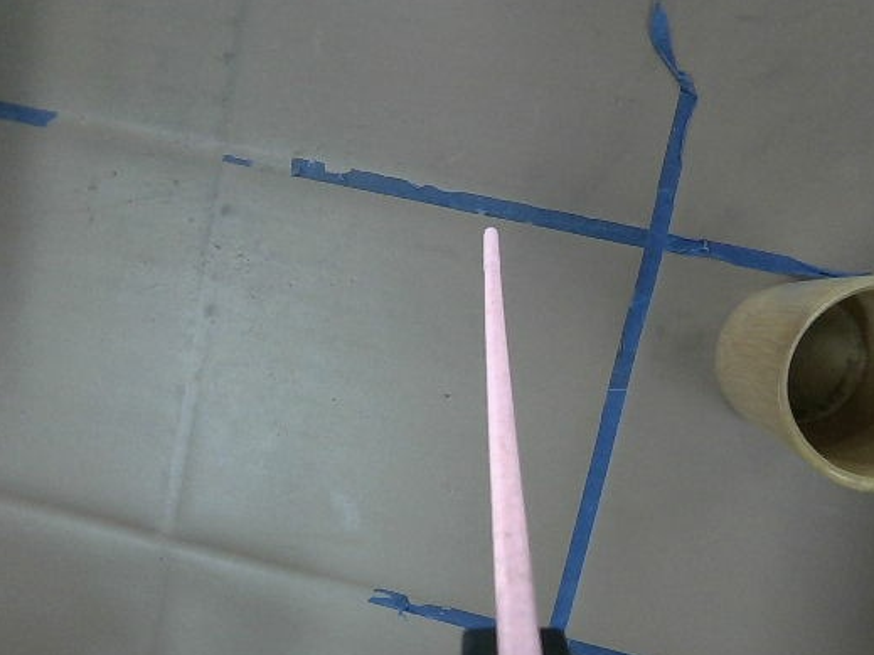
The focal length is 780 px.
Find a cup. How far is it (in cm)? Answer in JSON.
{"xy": [864, 369], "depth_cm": 40.2}
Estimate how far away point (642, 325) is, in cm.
43.1
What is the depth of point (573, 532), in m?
0.450
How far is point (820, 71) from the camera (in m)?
0.402
